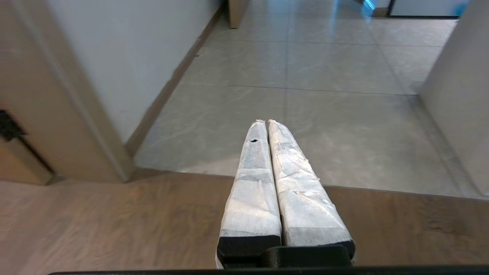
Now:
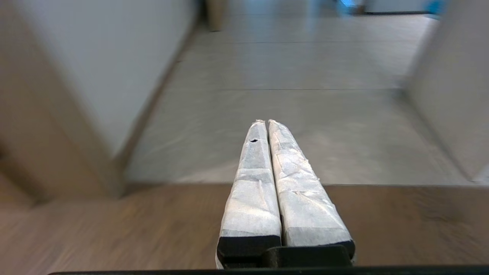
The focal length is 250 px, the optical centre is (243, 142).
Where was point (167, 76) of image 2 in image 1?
[182, 69]
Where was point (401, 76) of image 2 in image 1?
[420, 82]
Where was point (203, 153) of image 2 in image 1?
[209, 145]
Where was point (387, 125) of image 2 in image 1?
[398, 131]
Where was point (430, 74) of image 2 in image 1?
[448, 81]
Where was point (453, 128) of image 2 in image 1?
[467, 138]
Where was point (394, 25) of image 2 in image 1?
[419, 29]
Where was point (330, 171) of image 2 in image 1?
[333, 173]
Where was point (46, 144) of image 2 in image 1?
[61, 124]
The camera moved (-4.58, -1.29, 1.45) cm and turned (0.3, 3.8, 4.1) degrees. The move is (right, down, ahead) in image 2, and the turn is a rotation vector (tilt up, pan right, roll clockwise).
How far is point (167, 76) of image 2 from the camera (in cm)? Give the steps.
In image 1: (182, 69)
Lens distortion: small
Corrected for the turn = (182, 69) rotated by (-0.3, -3.8, -4.1) degrees = (159, 74)
Disparity in x = 159 - 167 = -8 px, too small to triangulate
Depth by eye ~ 142.5 cm
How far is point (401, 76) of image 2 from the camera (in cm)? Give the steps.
In image 1: (420, 82)
Lens distortion: small
Corrected for the turn = (420, 82) rotated by (-0.3, -3.8, -4.1) degrees = (392, 75)
Disparity in x = 392 - 401 = -9 px, too small to triangulate
Depth by eye ~ 140.3 cm
